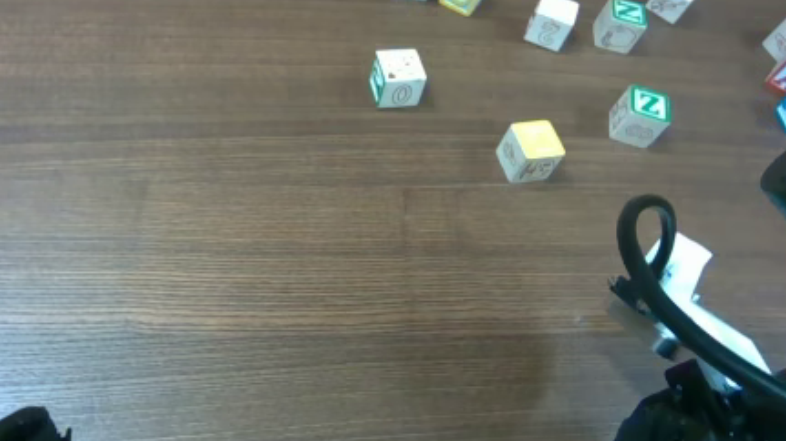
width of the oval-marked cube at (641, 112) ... 40 mm
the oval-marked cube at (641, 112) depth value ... 423 mm
